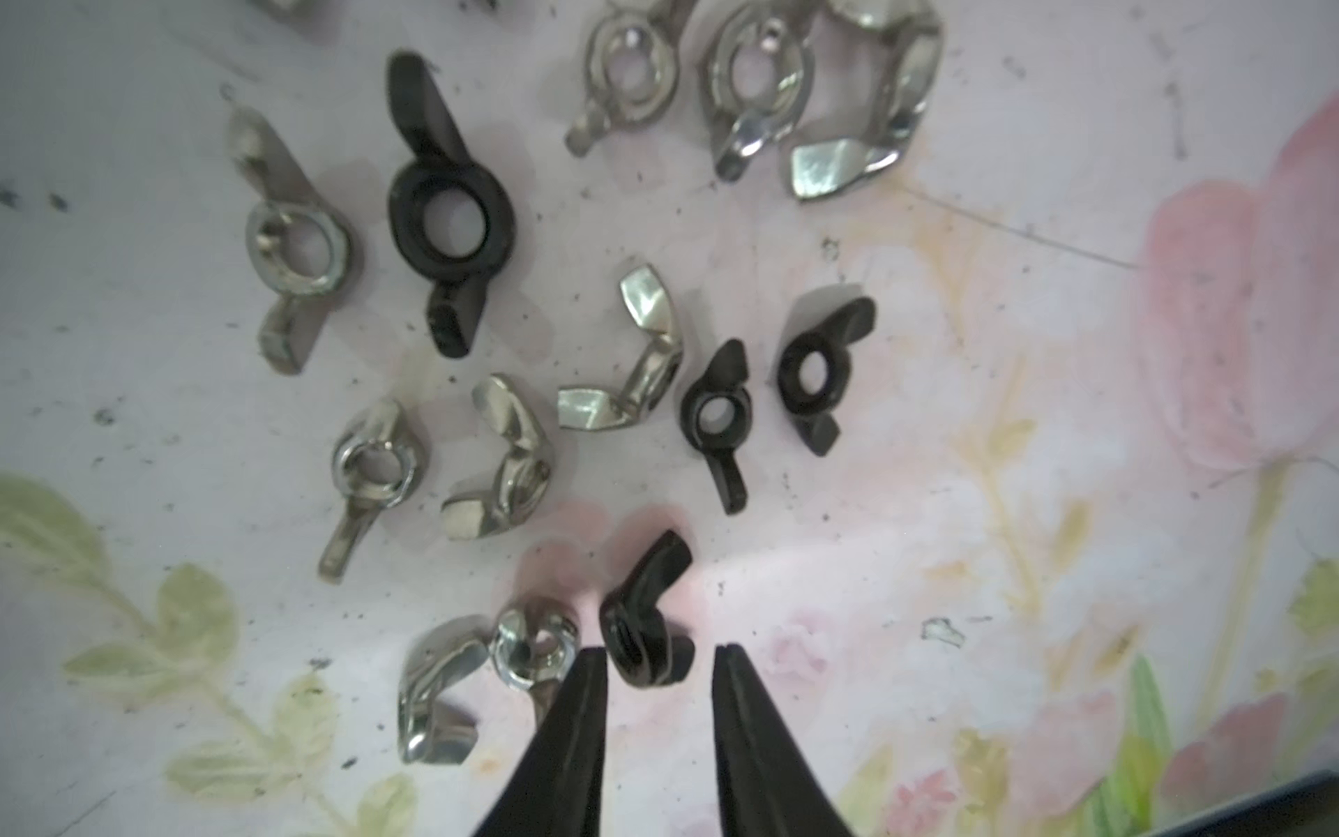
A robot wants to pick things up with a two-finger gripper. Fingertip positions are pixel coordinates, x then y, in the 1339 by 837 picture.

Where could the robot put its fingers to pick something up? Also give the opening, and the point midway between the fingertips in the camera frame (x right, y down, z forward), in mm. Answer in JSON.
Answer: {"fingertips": [[289, 45], [312, 423]], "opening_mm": 57, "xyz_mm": [-61, -25, 80]}

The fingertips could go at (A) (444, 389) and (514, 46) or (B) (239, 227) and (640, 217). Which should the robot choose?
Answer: A

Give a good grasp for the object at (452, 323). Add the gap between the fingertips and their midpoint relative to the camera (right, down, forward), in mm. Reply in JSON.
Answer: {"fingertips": [[433, 10], [466, 393]], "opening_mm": 58, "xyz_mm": [-37, -31, 82]}

